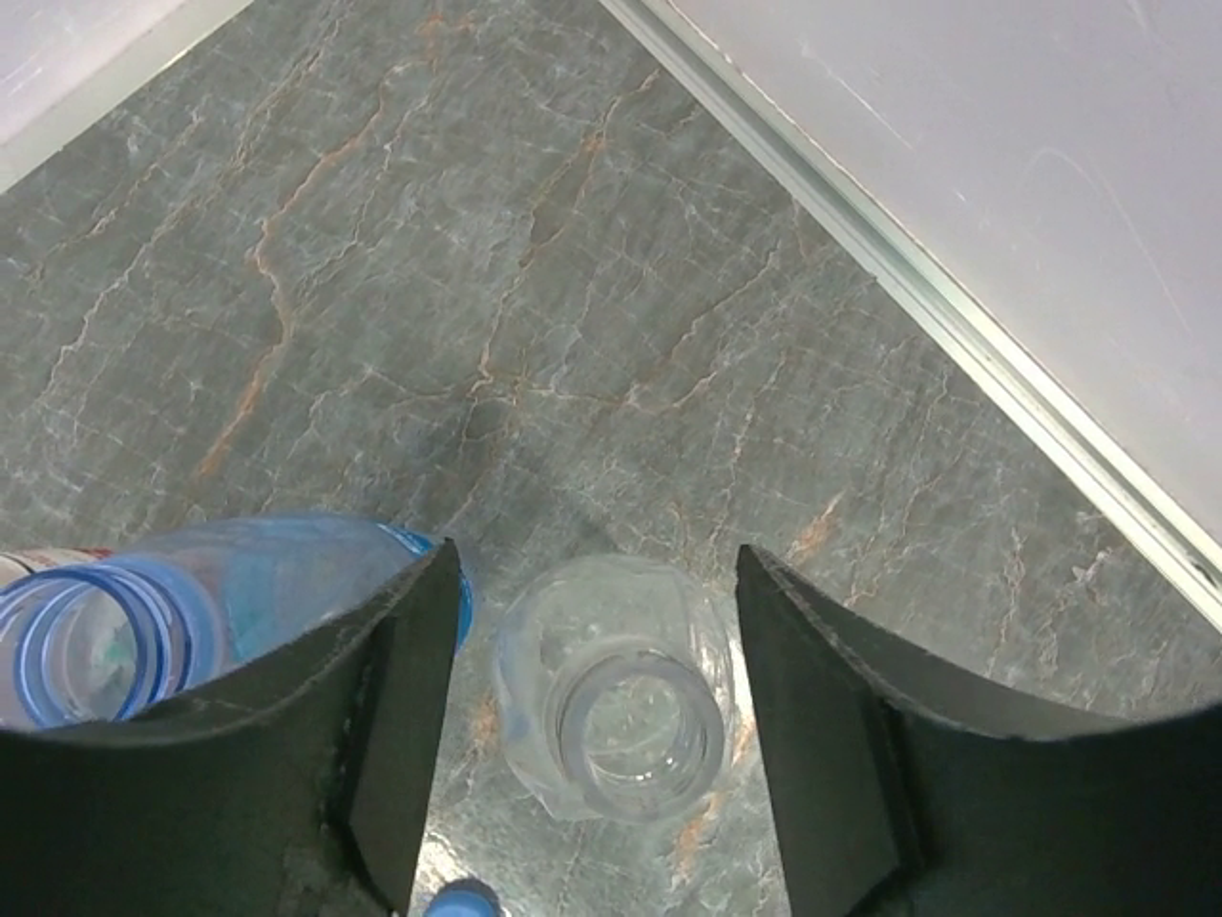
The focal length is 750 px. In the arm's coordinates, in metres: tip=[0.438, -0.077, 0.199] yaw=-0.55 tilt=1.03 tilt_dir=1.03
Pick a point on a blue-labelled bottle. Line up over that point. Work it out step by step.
Blue-labelled bottle: at (104, 639)
Going straight down, the gripper lands at: (605, 575)
Gap right in the image ≈ -0.073 m
Gap up in the image ≈ -0.012 m
Image right, in the arm's axes = (cos(yaw), sin(yaw)) = (cos(-0.55), sin(-0.55)) = (0.853, -0.523)
Image up, in the arm's axes = (-sin(yaw), cos(yaw)) = (0.523, 0.853)
Move = gap right × image right + gap up × image up = -0.073 × (0.853, -0.523) + (-0.012) × (0.523, 0.853) = (-0.069, 0.028) m
Target = tip + move = (0.438, -0.077) + (-0.069, 0.028) = (0.369, -0.049) m
Length of the move = √((-0.069)² + 0.028²) = 0.074 m
Lined up before moving (within 0.02 m)? 0.074 ≥ 0.02, so no
